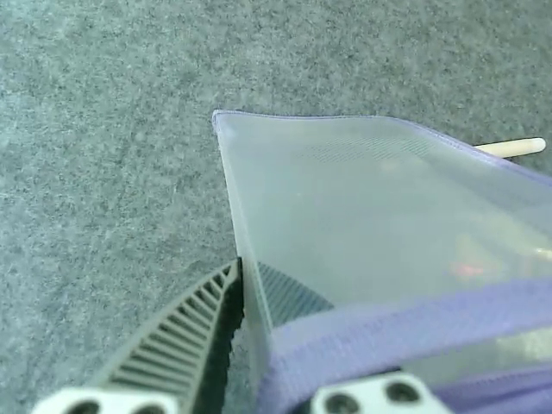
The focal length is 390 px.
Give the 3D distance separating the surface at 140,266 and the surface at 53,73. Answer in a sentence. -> The surface at 140,266 and the surface at 53,73 are 130 mm apart.
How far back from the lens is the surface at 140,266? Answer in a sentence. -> Looking through the camera, the surface at 140,266 is about 239 mm away.
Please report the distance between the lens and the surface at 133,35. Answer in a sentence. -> The range from the camera to the surface at 133,35 is 254 mm.
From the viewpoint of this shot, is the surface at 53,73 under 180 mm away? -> nope
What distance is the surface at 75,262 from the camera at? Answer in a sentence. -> The distance from the camera to the surface at 75,262 is 232 mm.
